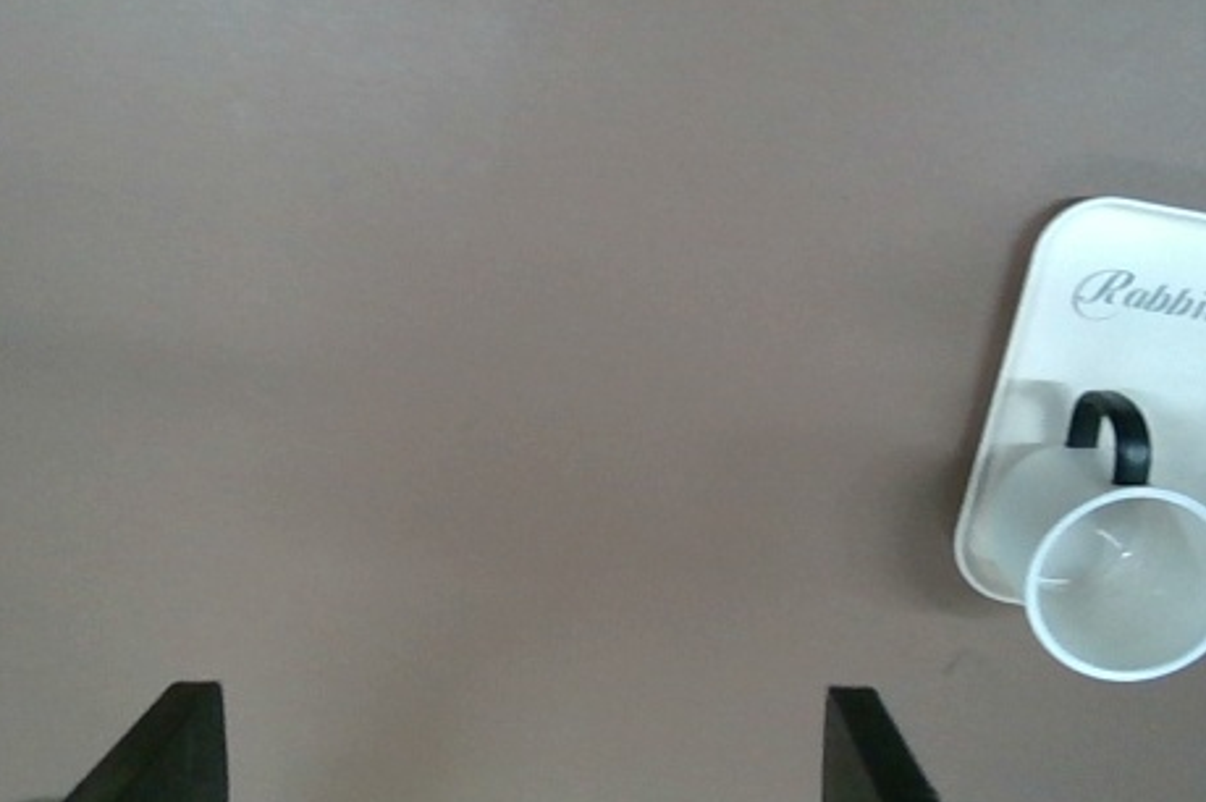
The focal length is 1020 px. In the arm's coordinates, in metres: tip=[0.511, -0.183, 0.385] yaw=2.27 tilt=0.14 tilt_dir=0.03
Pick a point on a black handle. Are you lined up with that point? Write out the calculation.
Black handle: at (1099, 404)
Spot straight below the gripper: (629, 331)
Error right in the image ≈ 0.228 m
Error up in the image ≈ -0.030 m
Image right, in the arm's axes = (cos(yaw), sin(yaw)) = (cos(2.27), sin(2.27)) = (-0.644, 0.765)
Image up, in the arm's axes = (-sin(yaw), cos(yaw)) = (-0.765, -0.644)
Move = error right · image right + error up · image up = 0.228 · (-0.644, 0.765) + (-0.030) · (-0.765, -0.644) = (-0.124, 0.194) m
Target = tip + move = (0.511, -0.183) + (-0.124, 0.194) = (0.387, 0.011) m
Length of the move = √((-0.124)² + 0.194²) = 0.230 m
Lined up (within 0.02 m)? 0.230 ≥ 0.02, so no
